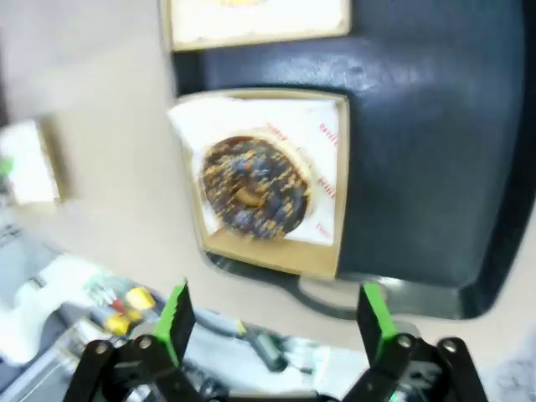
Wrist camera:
How far do you reckon the chocolate donut at [257, 192] is from the dark tray at [436, 77]?
a. 10.4 cm b. 15.6 cm
Answer: b
Between the chocolate donut and the dark tray, which is further from where the shot was taken?
a. the chocolate donut b. the dark tray
Answer: a
Would you mind estimating how wide the chocolate donut is?
a. 4.1 cm b. 8.8 cm
Answer: b
